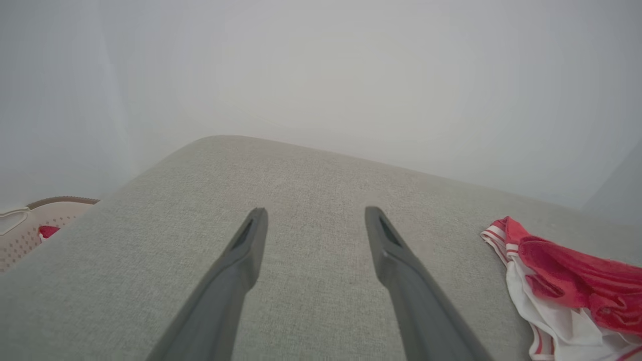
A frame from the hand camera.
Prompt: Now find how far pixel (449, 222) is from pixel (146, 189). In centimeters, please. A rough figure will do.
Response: 39 centimeters

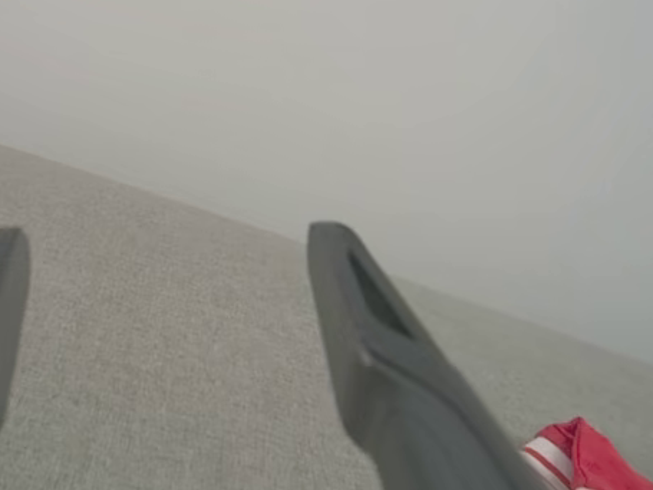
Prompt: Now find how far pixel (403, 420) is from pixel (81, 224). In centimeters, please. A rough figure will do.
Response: 37 centimeters

